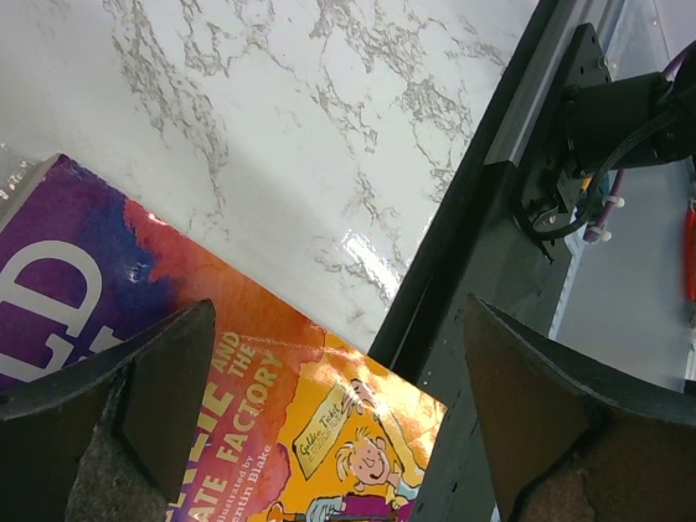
> What is the true 3D distance from the point at 254,96 to the point at 439,515? Use a full sentence.
Taking depth into account, the point at 254,96 and the point at 439,515 are 230 millimeters apart.
> what depth is the point at 304,169 at
Use a full sentence.
The picture puts the point at 304,169 at a depth of 200 millimeters.
> Need depth of the point at 439,515 from the camera. Use a full sentence.
The camera is separated from the point at 439,515 by 262 millimeters.
> which one is more distant the point at 237,485 or the point at 35,363
Use a full sentence.
Comparing the point at 237,485 with the point at 35,363, the object at greater depth is the point at 237,485.
> Looking at this photo, what's the depth of the point at 254,96? Use a full sentence.
Seen from the camera, the point at 254,96 lies at a depth of 182 millimeters.
> What's the camera's distance to the point at 366,40? Use a full sentence.
From the viewpoint of this photo, the point at 366,40 is 224 millimeters away.
> Estimate the distance from the camera to the point at 669,264. Use a full sentence.
The point at 669,264 sits 591 millimeters from the camera.
> Any idea how far the point at 35,363 is from the point at 304,169? Use a full sentence.
The straight-line distance between the point at 35,363 and the point at 304,169 is 119 millimeters.
